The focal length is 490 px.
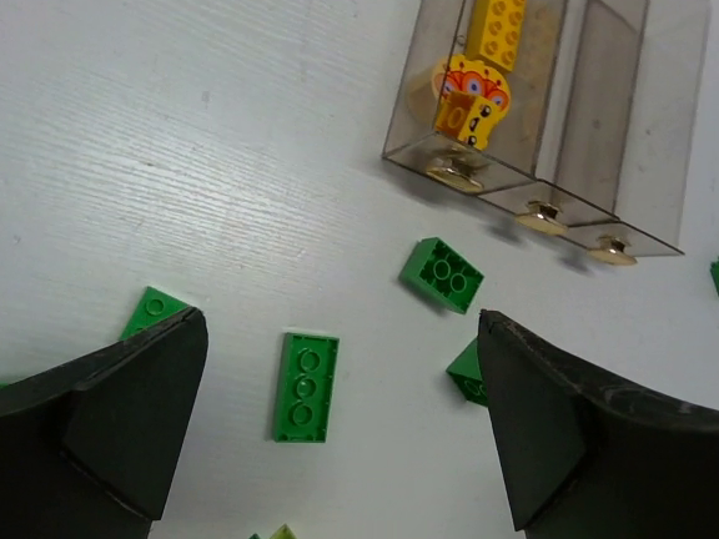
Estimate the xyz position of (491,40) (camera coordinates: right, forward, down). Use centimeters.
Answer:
(9.4, 34.6, -16.3)

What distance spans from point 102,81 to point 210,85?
0.186 ft

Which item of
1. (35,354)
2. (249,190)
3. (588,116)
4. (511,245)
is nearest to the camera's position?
(35,354)

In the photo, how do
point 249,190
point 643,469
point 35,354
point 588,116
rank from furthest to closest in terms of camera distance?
point 588,116 > point 249,190 > point 35,354 > point 643,469

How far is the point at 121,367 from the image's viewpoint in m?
0.097

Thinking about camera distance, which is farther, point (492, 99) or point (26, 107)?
point (492, 99)

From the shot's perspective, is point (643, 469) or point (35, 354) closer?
point (643, 469)

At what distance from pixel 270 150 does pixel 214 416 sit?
0.161 metres

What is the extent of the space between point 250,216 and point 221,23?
0.380 ft

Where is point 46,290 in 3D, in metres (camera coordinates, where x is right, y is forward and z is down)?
(-0.159, 0.246, 0.010)

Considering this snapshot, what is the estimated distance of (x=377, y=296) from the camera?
0.329 meters

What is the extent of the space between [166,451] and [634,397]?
0.103 m

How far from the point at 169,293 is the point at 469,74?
23.6 centimetres

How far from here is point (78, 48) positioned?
25.4 cm

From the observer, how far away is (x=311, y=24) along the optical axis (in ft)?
1.026

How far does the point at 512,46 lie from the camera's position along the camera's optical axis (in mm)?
358

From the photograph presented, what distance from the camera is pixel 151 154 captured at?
269 millimetres

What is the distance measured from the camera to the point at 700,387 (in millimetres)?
488

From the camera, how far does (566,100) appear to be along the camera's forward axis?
1.358 ft

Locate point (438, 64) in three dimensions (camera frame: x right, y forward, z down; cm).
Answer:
(5.1, 31.4, -13.3)

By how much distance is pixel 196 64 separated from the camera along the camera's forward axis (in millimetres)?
281

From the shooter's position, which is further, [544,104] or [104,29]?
[544,104]

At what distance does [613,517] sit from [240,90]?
0.285 metres
